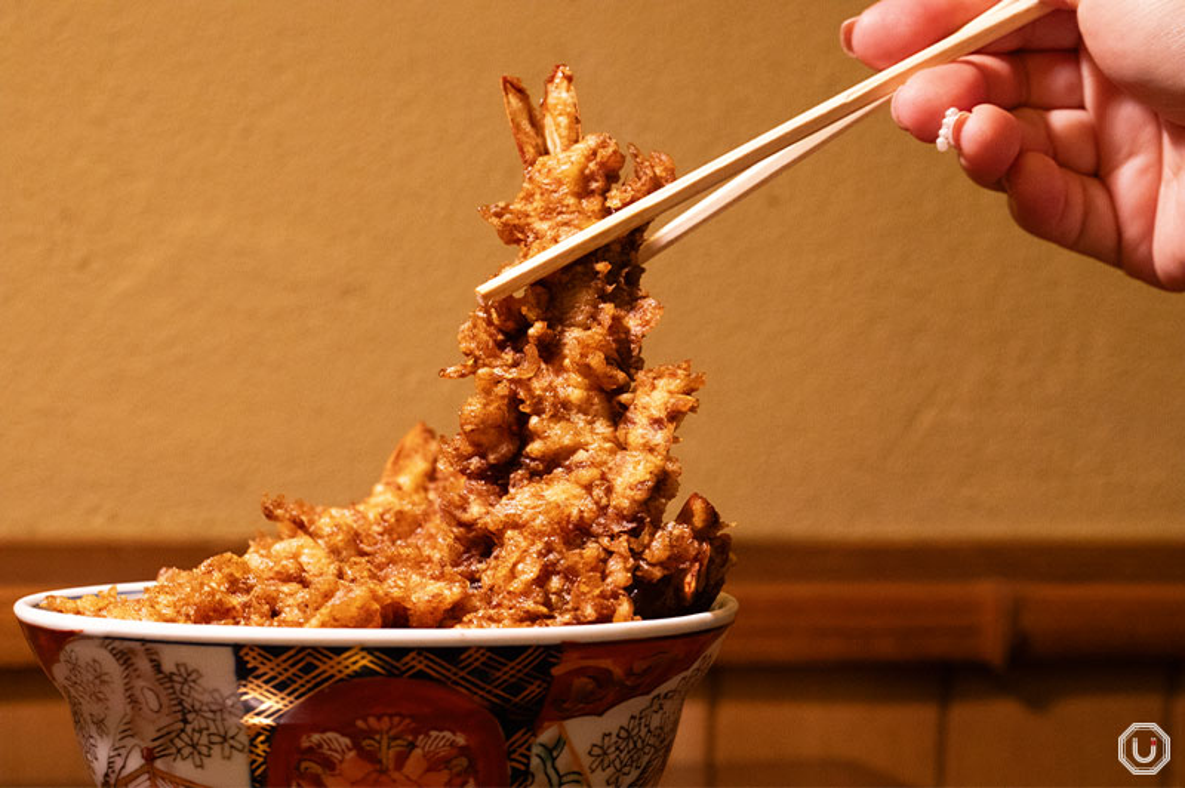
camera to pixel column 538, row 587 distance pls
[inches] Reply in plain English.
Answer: Relative to the camera, pixel column 538, row 587 sits at a depth of 16.1 in.
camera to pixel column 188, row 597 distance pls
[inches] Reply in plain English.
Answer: Relative to the camera, pixel column 188, row 597 sits at a depth of 15.9 in.
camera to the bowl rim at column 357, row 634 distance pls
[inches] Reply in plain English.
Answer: Relative to the camera, the bowl rim at column 357, row 634 sits at a depth of 14.2 in.
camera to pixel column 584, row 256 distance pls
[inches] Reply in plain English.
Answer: Relative to the camera, pixel column 584, row 256 sits at a depth of 17.6 in.
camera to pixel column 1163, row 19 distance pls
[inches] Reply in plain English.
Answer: Relative to the camera, pixel column 1163, row 19 sits at a depth of 20.5 in.
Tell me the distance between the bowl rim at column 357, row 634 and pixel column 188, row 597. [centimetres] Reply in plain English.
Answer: The vector from the bowl rim at column 357, row 634 to pixel column 188, row 597 has a length of 6.3 cm.
